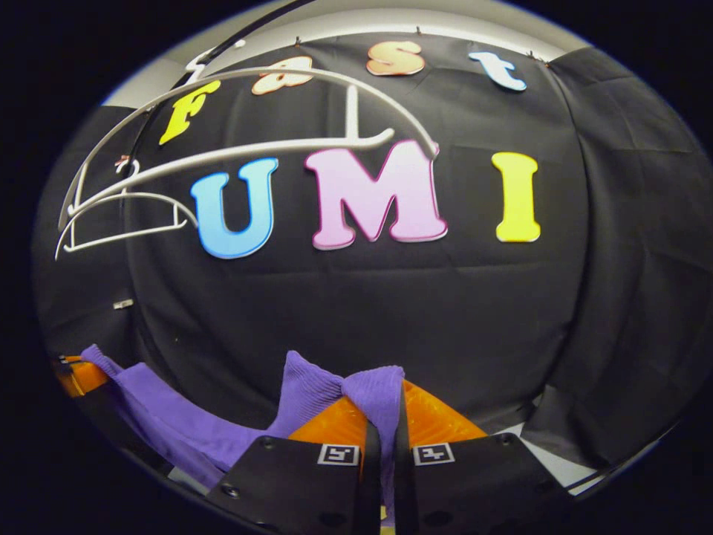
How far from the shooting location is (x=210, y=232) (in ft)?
2.020

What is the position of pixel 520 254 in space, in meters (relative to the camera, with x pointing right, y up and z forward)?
(0.488, 0.049, 0.591)

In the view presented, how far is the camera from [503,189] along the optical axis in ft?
1.815

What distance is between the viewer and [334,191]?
567mm

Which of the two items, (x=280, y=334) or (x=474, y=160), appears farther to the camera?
(x=280, y=334)

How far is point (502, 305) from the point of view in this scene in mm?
625

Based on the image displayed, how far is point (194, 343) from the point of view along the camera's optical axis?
70.4cm

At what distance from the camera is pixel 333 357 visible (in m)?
0.676

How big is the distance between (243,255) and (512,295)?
0.814m

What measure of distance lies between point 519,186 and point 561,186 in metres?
0.198

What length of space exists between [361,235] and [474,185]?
34.9 cm

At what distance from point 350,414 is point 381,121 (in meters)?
0.704

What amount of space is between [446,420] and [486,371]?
2.676ft

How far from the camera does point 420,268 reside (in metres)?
0.600

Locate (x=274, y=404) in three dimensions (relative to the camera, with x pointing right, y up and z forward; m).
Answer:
(-0.363, -0.636, 0.798)

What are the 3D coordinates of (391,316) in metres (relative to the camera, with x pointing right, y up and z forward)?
(0.095, -0.151, 0.631)

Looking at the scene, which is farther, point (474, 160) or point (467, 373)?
point (467, 373)

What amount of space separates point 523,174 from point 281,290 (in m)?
0.813

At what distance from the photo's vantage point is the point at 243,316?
0.688m

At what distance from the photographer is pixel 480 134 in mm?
522
